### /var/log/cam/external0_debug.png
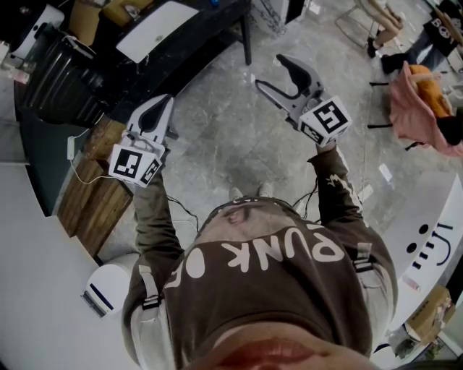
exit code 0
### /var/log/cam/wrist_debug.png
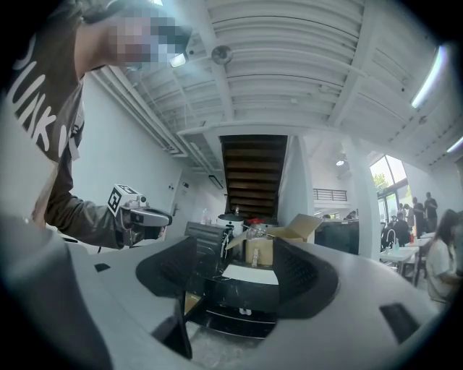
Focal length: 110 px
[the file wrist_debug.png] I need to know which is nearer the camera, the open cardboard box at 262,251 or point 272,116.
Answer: the open cardboard box at 262,251
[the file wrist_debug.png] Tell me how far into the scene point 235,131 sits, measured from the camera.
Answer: 171 cm
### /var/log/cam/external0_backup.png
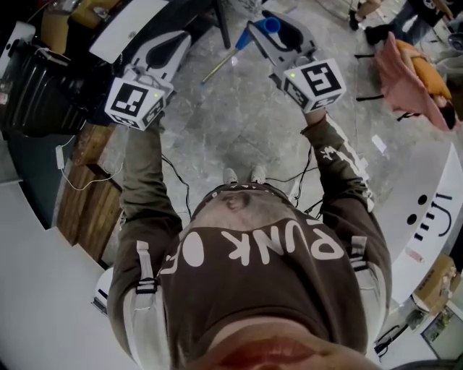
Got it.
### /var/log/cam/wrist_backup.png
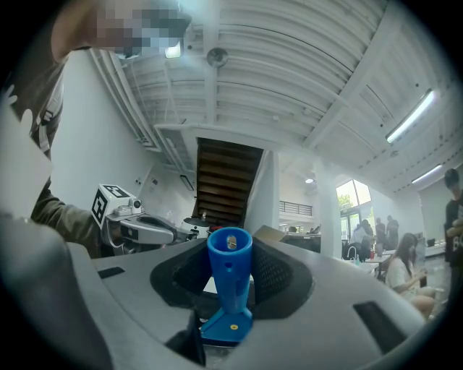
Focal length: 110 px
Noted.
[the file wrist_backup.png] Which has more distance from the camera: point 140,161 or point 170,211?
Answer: point 140,161
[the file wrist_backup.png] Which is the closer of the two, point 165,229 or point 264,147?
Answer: point 165,229
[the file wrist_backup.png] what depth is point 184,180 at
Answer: 339 cm
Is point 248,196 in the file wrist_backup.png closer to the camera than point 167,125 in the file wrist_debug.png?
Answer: no
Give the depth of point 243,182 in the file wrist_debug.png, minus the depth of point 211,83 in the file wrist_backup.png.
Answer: 159 cm
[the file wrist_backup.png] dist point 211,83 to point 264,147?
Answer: 124 cm
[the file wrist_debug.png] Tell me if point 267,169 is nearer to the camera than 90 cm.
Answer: no
